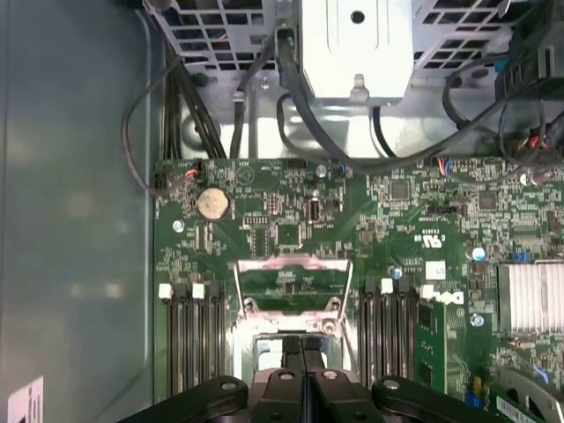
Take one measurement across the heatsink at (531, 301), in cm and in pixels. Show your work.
Actual span ≈ 4.3 cm
Edge pixels: (530, 263), (532, 332)
Span in pixels = √((532 - 530)² + (332 - 263)²) = 69 px
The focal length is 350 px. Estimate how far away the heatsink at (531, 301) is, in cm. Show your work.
Distance = focal length · actual span / span in pixels = 350 · 4.3 / 69 = 21.8 cm
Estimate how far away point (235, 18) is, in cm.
18.0
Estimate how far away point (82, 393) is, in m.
0.152
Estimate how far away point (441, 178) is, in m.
0.231
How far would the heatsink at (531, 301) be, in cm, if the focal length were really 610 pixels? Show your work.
Distance = focal length · actual span / span in pixels = 610 · 4.3 / 69 = 38.0 cm
